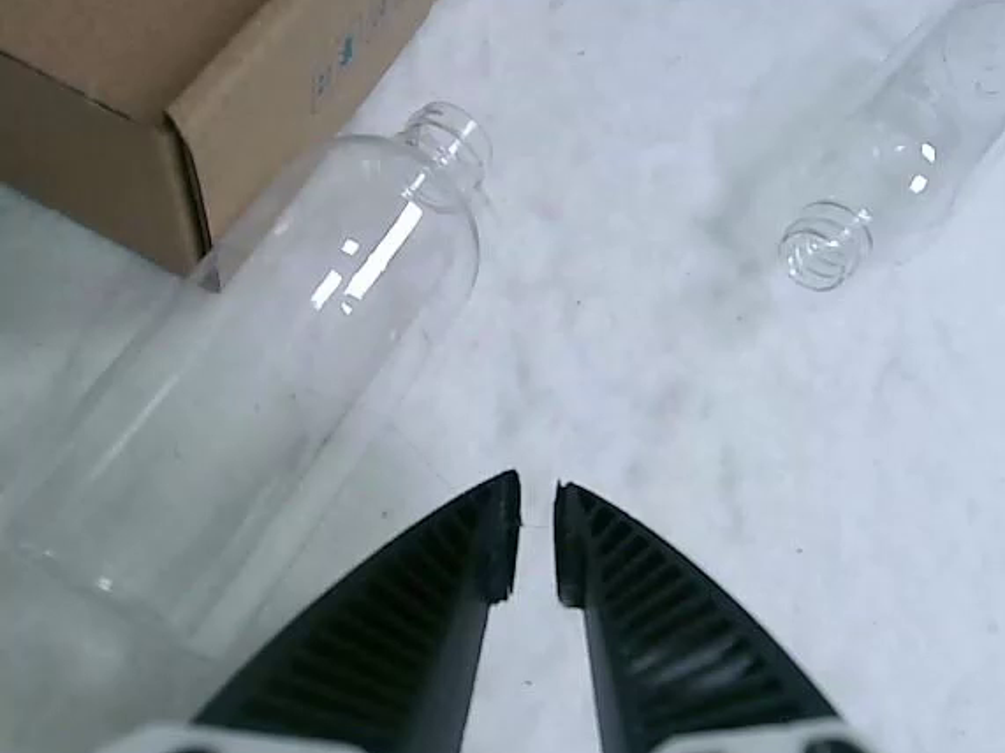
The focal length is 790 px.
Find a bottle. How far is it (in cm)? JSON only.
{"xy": [886, 176], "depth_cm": 21.2}
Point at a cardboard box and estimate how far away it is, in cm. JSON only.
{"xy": [169, 166], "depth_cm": 13.0}
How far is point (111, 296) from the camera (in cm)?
16.3
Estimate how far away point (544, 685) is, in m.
0.164
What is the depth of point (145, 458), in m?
0.154
